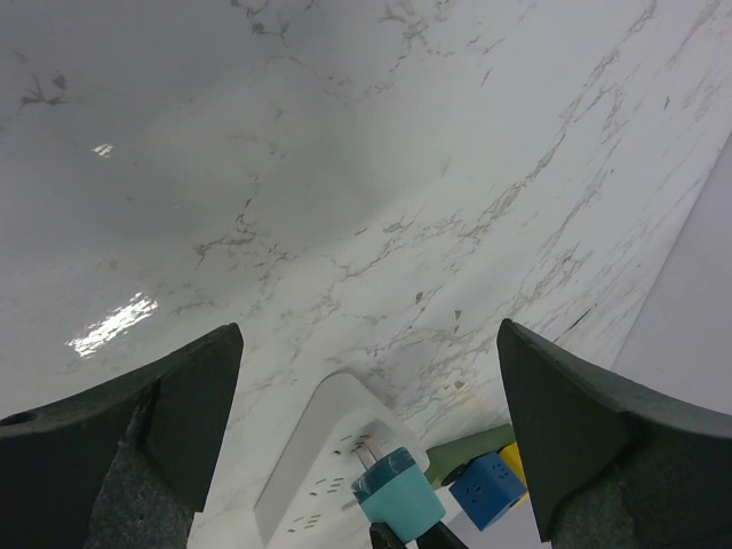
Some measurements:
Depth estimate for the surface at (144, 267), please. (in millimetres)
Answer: 161
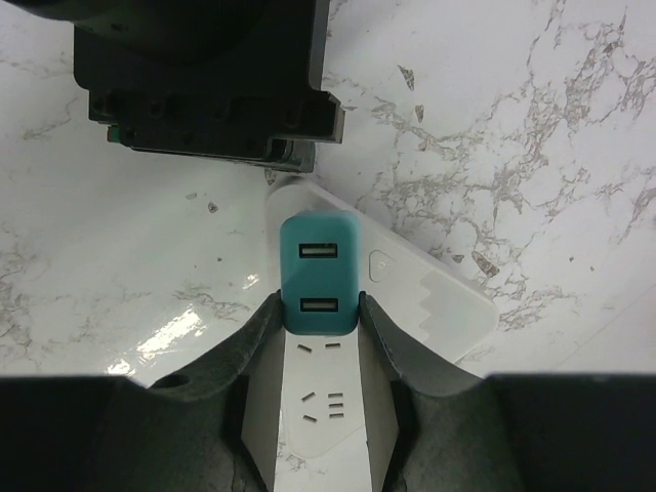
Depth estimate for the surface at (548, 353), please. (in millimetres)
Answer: 293
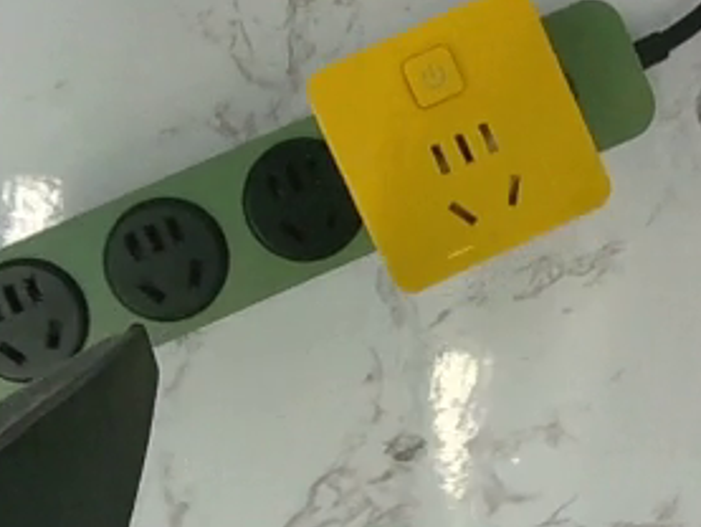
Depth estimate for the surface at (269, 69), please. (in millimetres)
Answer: 325
